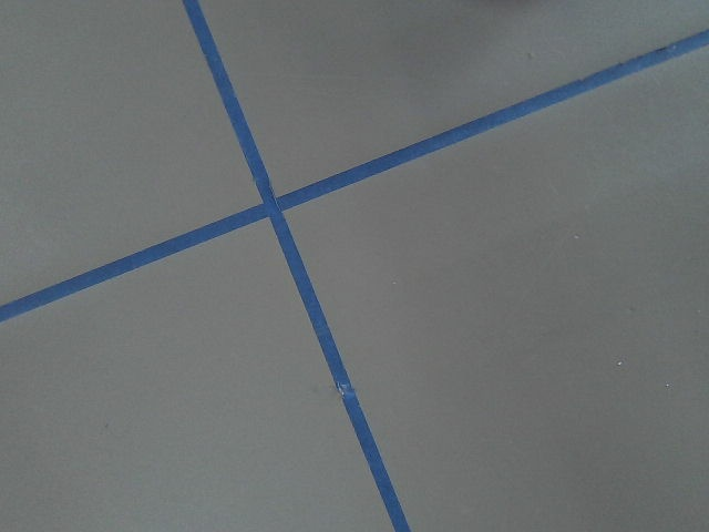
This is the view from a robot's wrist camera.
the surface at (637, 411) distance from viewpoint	36.8 cm
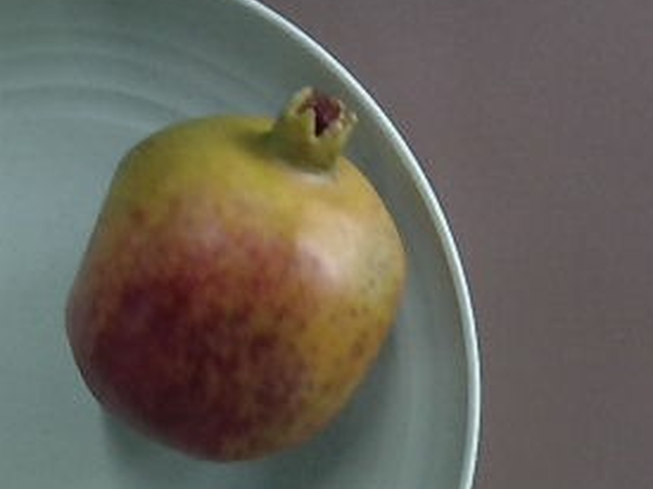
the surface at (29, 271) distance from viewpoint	30.3 cm
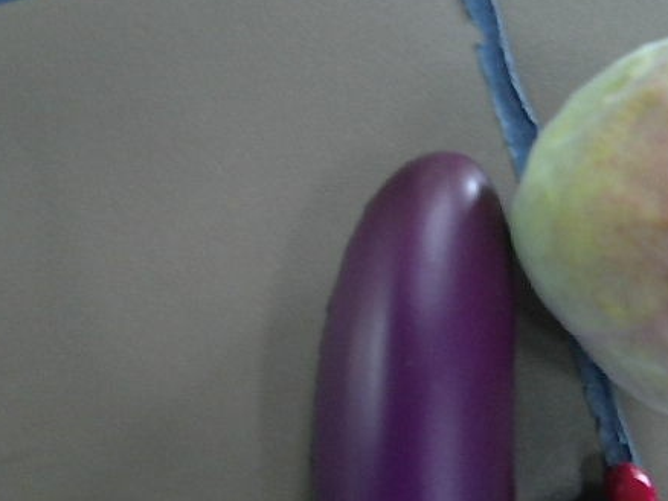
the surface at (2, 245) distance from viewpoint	17.8 cm
